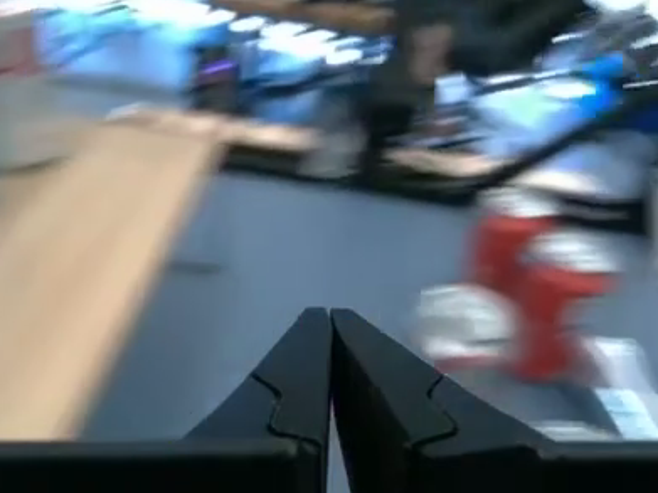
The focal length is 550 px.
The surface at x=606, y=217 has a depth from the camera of 30.8 inches.
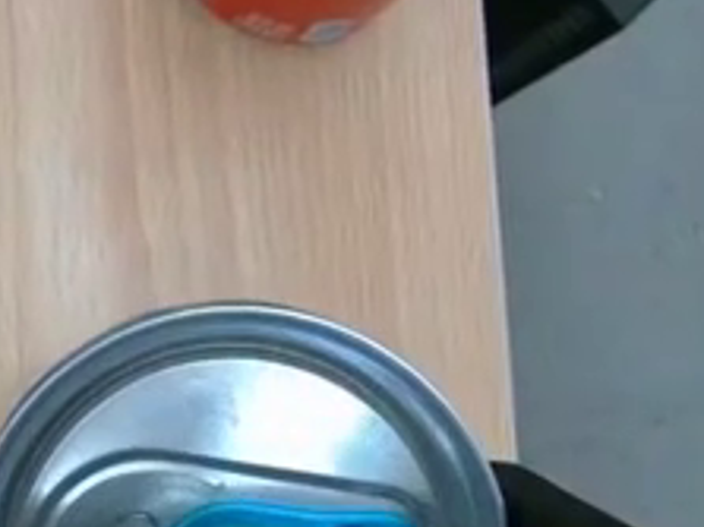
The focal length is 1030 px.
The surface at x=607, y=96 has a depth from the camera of 60.4 inches.
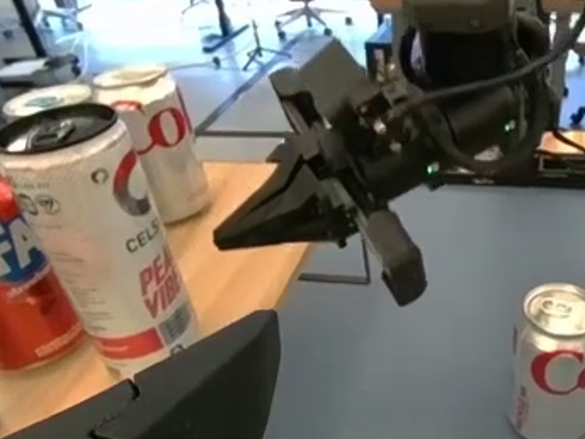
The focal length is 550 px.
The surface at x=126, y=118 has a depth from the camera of 17.6 inches.
